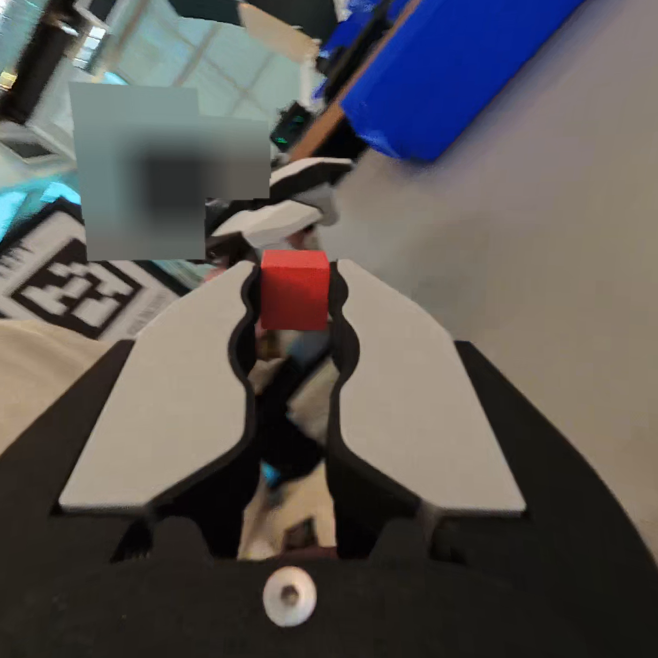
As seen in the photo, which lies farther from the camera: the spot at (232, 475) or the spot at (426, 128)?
the spot at (426, 128)
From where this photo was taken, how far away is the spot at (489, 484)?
0.070 metres
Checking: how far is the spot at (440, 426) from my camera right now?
0.078 metres
